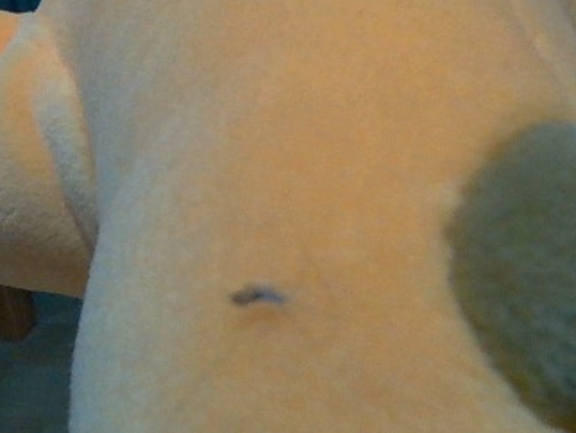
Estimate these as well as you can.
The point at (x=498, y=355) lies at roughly 58 millimeters from the camera.
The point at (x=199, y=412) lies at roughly 62 millimeters from the camera.
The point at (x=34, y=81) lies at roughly 100 millimeters from the camera.
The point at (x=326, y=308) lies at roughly 61 millimeters from the camera.
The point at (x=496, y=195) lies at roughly 62 millimeters from the camera.
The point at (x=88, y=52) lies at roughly 94 millimeters from the camera.
